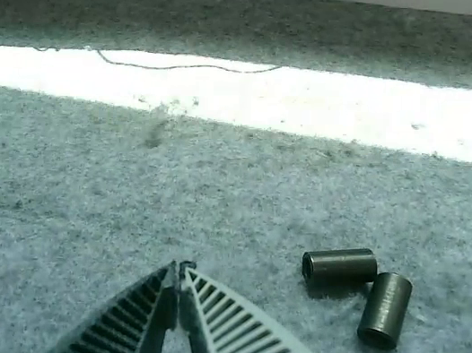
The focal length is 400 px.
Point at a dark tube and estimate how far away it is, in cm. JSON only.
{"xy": [388, 302], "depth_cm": 19.7}
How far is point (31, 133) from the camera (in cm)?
27.8
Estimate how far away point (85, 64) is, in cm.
32.6
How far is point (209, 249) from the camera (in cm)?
22.7
